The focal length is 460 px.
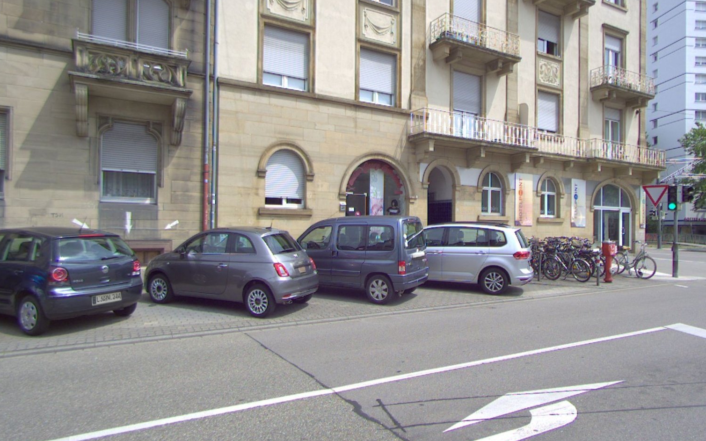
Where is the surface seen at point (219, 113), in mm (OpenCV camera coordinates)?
(-3984, -3076, 13870)

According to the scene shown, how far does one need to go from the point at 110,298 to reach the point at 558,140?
20204 mm

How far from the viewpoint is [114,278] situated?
732 centimetres

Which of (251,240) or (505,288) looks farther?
(505,288)

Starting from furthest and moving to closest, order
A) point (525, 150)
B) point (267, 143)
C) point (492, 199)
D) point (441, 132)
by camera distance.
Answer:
point (492, 199) → point (525, 150) → point (441, 132) → point (267, 143)

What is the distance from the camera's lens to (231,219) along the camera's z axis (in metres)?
14.0

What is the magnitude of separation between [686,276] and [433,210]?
353 inches

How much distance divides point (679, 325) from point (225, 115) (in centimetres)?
1215

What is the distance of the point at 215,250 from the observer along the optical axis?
333 inches

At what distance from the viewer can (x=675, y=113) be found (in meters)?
72.0

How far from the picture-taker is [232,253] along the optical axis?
8262 mm

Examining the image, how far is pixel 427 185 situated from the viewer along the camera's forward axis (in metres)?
19.8

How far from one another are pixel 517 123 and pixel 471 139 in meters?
3.87

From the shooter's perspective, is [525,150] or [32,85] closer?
[32,85]

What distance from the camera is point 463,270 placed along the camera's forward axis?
11.2 metres

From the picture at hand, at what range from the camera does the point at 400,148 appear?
17.1 m

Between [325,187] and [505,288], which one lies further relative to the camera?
[325,187]

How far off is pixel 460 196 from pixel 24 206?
14.3 metres

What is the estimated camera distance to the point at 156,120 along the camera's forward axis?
13.1 meters

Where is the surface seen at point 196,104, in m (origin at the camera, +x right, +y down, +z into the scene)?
(-4.54, -3.24, 13.53)

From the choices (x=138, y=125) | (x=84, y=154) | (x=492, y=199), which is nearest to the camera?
(x=84, y=154)

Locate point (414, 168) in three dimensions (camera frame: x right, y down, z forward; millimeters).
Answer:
(2346, -1914, 17378)

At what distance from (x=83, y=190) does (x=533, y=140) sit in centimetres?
1655
